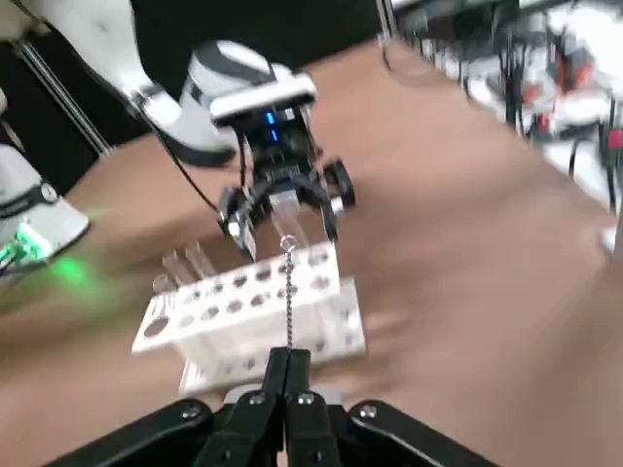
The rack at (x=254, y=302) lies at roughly 36.8 centimetres from the camera.
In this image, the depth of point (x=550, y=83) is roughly 64.2 centimetres.
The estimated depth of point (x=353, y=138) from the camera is 76.4 centimetres.
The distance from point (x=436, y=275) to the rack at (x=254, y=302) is 20.8 centimetres.
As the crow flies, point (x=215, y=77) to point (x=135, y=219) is 59.5 centimetres.
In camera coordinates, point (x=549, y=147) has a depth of 53.2 centimetres.
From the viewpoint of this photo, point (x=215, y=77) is 37.9 centimetres away.
